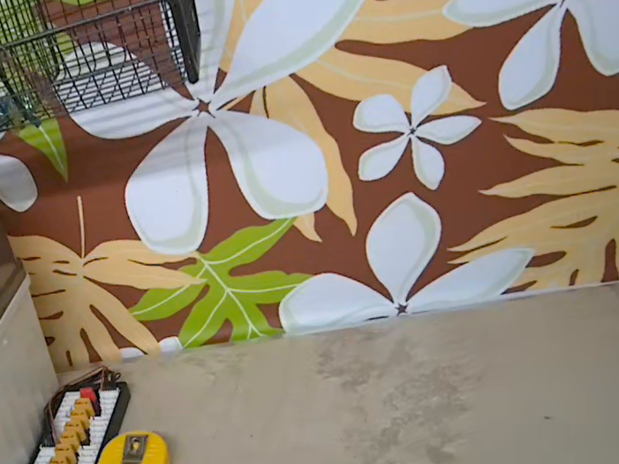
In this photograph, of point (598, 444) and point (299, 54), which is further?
point (299, 54)

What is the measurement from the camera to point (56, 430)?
1.558 feet

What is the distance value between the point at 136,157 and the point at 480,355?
13.29 inches

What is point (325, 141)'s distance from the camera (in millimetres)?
570

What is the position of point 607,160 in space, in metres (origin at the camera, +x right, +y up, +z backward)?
(0.231, 0.048, -0.615)

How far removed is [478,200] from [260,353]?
229mm

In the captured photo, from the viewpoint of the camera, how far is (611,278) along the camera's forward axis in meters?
0.664

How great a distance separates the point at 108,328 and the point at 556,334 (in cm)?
41.1

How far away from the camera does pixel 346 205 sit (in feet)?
1.961

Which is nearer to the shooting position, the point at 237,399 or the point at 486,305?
the point at 237,399

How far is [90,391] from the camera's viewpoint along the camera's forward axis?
0.519m

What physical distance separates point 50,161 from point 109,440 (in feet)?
0.825

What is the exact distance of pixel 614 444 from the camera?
0.470 metres

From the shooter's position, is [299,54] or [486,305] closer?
[299,54]

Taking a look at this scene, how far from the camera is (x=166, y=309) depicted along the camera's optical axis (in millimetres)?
618

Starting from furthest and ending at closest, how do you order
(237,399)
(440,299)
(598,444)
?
(440,299) > (237,399) > (598,444)

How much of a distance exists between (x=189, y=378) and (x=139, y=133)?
8.73 inches

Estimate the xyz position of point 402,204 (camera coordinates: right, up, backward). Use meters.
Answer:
(0.074, 0.019, -0.606)

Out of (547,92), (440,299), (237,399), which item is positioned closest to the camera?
(237,399)

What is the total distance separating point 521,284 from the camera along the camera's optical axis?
2.157ft

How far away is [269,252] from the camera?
1.992 feet

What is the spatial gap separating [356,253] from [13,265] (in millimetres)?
326

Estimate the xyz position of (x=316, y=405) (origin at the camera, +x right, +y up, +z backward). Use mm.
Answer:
(4, -139, -521)
